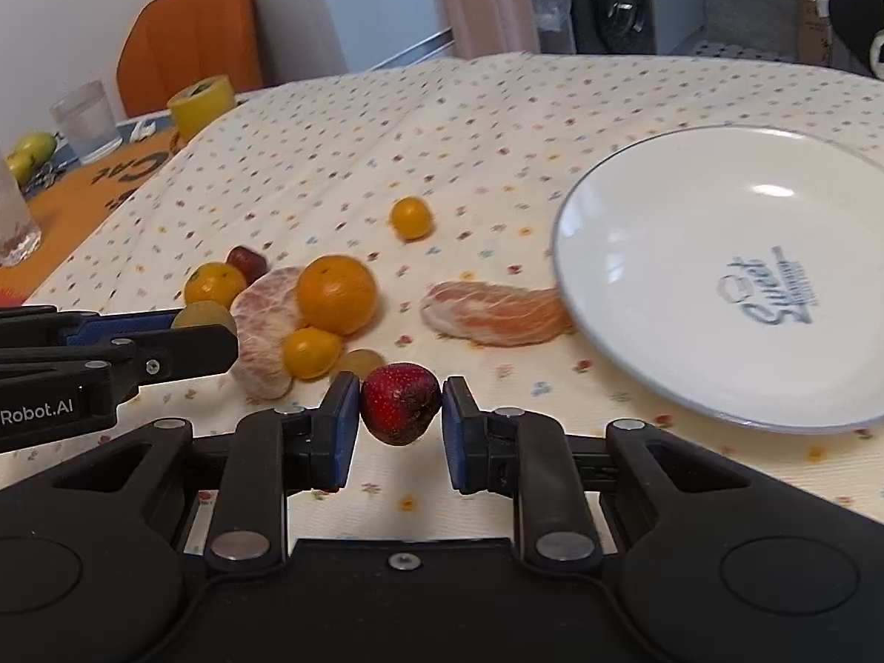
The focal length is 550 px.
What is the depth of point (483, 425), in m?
0.102
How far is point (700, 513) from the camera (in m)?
0.057
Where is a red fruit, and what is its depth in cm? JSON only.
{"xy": [398, 395], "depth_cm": 13.1}
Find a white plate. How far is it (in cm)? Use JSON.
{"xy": [765, 278], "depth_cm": 23.0}
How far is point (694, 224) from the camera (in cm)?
26.7
